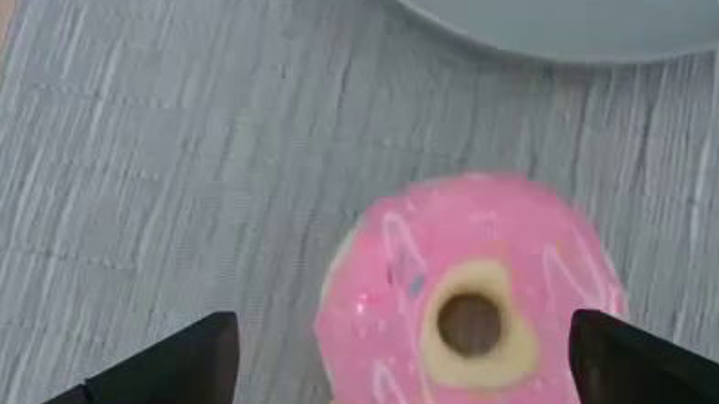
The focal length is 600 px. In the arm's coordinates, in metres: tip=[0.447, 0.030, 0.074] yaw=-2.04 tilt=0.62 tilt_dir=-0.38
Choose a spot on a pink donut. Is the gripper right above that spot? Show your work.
Pink donut: at (483, 222)
Where the gripper would land: (407, 357)
Gap right in the image ≈ 0.021 m
Gap up in the image ≈ 0.034 m
Image right, in the arm's axes = (cos(yaw), sin(yaw)) = (cos(-2.04), sin(-2.04)) = (-0.452, -0.892)
Image up, in the arm's axes = (-sin(yaw), cos(yaw)) = (0.892, -0.452)
Move = gap right × image right + gap up × image up = 0.021 × (-0.452, -0.892) + 0.034 × (0.892, -0.452) = (0.021, -0.034) m
Goal = tip + move = (0.447, 0.030) + (0.021, -0.034) = (0.468, -0.004) m
Distance to move = √(0.021² + (-0.034)²) = 0.040 m
Lined up (within 0.02 m)? 0.040 ≥ 0.02, so no
